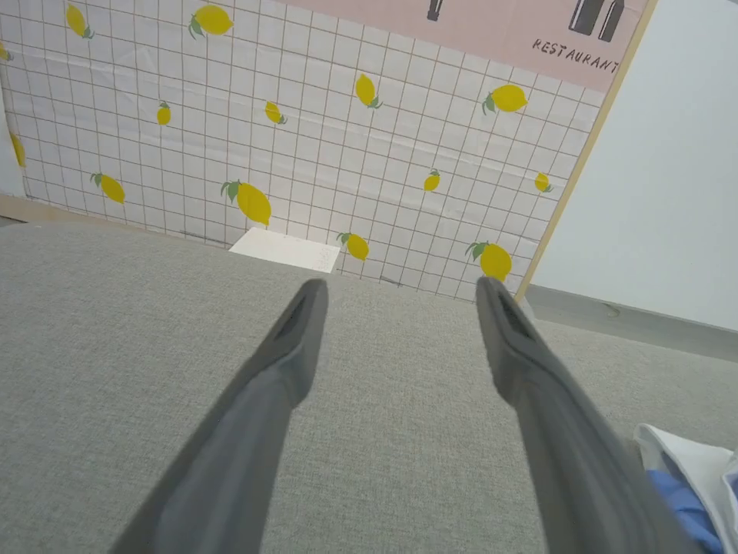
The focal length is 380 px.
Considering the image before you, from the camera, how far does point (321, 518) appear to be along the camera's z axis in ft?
0.646

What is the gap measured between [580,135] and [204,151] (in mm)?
821

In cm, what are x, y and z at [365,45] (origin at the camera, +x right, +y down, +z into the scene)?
(-0.8, -45.3, 71.9)

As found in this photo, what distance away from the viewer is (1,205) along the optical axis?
98.6 cm

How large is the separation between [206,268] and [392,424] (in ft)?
0.810

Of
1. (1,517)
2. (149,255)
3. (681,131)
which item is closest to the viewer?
(1,517)

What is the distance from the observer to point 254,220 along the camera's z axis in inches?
36.77

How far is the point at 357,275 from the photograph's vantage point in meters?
0.976

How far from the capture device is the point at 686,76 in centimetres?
84.3

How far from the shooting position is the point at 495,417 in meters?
0.274

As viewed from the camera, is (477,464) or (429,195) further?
(429,195)

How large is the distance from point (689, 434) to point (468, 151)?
646mm

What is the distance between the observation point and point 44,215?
988 millimetres

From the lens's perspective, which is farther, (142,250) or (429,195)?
(429,195)

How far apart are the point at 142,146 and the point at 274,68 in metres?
0.365

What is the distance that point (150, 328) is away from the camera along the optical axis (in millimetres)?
291

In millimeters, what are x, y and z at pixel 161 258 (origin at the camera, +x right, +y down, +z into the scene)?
(-207, -19, 384)

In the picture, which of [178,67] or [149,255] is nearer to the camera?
[149,255]

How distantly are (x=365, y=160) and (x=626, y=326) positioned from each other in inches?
39.94

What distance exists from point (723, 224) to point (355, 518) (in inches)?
52.46

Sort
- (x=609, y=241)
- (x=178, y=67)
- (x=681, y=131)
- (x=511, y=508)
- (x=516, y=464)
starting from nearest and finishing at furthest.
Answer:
(x=511, y=508), (x=516, y=464), (x=178, y=67), (x=681, y=131), (x=609, y=241)

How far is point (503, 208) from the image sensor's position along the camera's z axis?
0.854m

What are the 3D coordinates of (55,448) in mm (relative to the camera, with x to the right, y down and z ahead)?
(-165, 90, 201)
